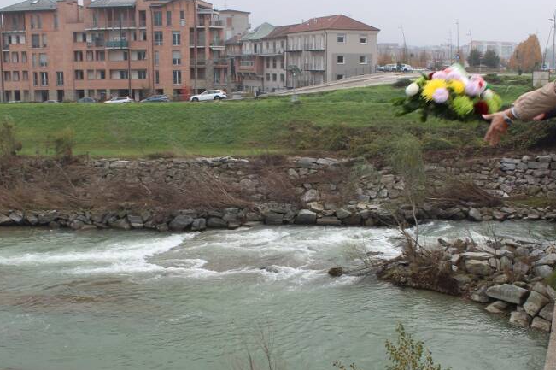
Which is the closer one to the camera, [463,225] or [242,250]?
[242,250]

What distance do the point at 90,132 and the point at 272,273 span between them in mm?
28748

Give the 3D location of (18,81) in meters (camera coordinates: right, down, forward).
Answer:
(-27.04, -10.75, 78.37)

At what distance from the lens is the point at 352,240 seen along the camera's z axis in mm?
24623

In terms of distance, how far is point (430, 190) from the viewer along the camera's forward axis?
3083 centimetres

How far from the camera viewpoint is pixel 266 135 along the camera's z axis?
141 feet

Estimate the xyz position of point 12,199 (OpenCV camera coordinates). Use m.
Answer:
(-11.17, 0.61, 31.47)

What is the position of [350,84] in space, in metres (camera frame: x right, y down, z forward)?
(5.72, -7.93, 59.71)

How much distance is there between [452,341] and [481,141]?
2273 centimetres

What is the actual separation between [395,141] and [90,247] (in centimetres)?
1255

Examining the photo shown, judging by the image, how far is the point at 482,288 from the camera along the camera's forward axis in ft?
57.4

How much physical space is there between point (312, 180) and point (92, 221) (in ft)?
31.7

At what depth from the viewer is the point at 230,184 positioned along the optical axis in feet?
108

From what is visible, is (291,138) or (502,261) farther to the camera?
(291,138)

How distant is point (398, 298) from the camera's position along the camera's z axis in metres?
17.6

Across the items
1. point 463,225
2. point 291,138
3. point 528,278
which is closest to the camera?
point 528,278

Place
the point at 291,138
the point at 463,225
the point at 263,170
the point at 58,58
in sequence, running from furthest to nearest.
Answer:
1. the point at 58,58
2. the point at 291,138
3. the point at 263,170
4. the point at 463,225

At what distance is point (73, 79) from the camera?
3042 inches

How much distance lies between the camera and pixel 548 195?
3183 centimetres

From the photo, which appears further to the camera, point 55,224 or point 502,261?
point 55,224

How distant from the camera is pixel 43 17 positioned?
254ft

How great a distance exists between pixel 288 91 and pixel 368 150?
36.7m

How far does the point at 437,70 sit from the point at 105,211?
24.9m
